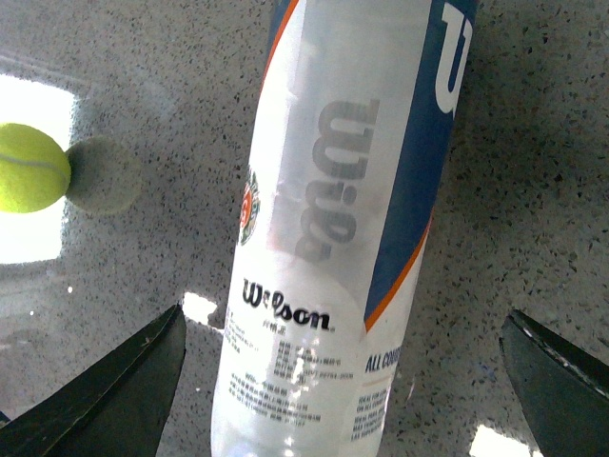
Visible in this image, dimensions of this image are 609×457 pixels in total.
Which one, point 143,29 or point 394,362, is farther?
point 143,29

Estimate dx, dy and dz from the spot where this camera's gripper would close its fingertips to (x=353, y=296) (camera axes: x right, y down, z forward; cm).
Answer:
(0.7, -0.3, 1.9)

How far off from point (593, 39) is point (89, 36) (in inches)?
12.24

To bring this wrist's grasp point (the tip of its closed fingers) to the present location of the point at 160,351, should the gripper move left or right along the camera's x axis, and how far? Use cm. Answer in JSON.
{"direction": "left", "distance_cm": 4.0}

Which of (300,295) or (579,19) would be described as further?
(579,19)

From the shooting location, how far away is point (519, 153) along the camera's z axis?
0.15 metres

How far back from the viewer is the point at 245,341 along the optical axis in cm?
13.1

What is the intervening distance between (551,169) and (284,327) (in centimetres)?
11.9

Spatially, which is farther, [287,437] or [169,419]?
[169,419]

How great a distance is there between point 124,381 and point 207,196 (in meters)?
0.17

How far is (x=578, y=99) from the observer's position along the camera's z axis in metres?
0.14

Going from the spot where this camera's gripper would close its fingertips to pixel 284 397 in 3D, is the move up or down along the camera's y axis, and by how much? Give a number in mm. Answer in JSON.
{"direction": "down", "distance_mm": 32}

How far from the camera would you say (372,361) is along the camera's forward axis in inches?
5.01

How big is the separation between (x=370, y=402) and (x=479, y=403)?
0.06m

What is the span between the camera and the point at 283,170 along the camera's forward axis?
0.12 meters

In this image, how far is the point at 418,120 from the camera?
0.369 ft

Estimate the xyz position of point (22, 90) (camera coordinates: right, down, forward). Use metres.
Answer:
(-0.247, -0.124, 0.328)

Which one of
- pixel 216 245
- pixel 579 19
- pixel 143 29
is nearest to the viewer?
pixel 579 19

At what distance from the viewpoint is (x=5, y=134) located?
0.25 metres

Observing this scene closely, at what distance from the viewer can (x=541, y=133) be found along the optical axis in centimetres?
14.7

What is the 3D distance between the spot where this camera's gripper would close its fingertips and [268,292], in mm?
31

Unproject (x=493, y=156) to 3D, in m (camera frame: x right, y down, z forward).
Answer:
(0.078, -0.032, 0.156)

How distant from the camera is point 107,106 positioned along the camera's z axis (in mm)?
273

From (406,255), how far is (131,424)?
89mm

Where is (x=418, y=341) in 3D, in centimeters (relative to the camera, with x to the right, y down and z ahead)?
(5.2, 5.0, 17.3)

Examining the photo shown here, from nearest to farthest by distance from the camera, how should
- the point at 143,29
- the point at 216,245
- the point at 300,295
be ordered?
the point at 300,295 < the point at 216,245 < the point at 143,29

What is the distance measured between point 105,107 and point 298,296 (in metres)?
0.24
